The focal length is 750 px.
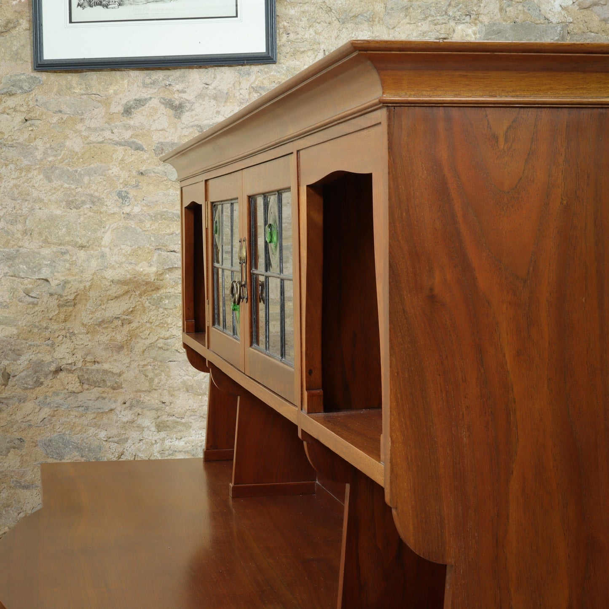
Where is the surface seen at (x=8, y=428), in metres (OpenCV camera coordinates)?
(-1.26, 0.53, 3.19)

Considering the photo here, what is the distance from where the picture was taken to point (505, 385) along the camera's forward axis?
0.89 meters

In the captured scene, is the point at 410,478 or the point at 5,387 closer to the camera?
the point at 410,478

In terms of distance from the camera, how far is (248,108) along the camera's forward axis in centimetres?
128

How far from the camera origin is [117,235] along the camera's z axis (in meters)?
3.19

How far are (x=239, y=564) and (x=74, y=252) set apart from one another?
192cm

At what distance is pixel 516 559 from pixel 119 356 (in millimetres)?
2546

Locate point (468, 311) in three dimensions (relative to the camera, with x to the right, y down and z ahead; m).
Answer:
(0.19, 0.01, 0.88)

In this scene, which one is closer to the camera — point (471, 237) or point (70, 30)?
point (471, 237)

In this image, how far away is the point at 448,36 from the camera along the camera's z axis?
3.23 meters

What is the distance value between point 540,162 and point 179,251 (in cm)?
249

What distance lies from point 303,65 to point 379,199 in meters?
2.46

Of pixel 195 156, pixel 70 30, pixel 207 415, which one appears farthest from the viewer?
pixel 70 30

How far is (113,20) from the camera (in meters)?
3.13

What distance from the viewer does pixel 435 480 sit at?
877 mm

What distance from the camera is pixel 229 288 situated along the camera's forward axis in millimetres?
1725

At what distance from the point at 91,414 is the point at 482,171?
268 centimetres

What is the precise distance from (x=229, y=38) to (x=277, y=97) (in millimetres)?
2178

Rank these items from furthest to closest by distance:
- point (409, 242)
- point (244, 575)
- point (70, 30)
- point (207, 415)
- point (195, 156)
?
1. point (70, 30)
2. point (207, 415)
3. point (195, 156)
4. point (244, 575)
5. point (409, 242)

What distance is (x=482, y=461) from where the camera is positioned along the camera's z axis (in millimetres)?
886

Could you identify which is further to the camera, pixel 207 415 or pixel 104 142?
pixel 104 142

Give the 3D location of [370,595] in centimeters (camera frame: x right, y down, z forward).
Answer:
(11, 50, 128)

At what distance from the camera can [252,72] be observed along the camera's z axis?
318 centimetres
